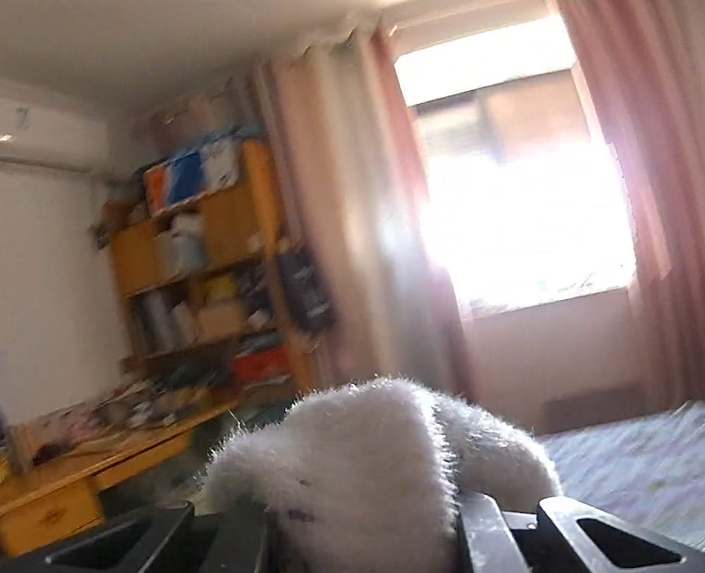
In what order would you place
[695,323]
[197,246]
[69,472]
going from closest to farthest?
1. [69,472]
2. [695,323]
3. [197,246]

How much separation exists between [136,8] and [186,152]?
31.09 inches

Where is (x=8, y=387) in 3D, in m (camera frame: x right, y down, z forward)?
(-1.454, 0.384, 1.835)

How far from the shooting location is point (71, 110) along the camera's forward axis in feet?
8.064

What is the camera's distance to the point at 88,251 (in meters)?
2.509

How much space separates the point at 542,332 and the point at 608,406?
48.2cm

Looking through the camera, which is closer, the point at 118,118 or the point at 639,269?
the point at 639,269

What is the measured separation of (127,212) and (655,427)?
2.688m

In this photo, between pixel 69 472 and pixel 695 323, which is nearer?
pixel 69 472

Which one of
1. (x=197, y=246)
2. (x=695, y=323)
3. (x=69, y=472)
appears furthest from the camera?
(x=197, y=246)

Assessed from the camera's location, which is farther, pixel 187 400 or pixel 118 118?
pixel 118 118

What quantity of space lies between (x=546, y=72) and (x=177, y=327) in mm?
2485

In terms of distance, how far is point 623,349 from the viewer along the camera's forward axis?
2.213m

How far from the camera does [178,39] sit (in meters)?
2.332

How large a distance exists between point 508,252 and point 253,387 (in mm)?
1411

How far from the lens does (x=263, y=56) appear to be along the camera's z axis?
8.949ft

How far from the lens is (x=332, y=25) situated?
2.547 metres

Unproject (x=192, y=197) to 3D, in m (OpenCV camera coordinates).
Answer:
(-0.785, -0.445, 2.477)

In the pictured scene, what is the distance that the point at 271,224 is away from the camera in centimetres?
246.0

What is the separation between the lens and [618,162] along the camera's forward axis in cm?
215.0

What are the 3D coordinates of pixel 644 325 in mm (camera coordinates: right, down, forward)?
(1336, 151, 2137)

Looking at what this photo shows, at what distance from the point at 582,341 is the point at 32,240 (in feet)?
8.665

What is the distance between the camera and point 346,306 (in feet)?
8.188
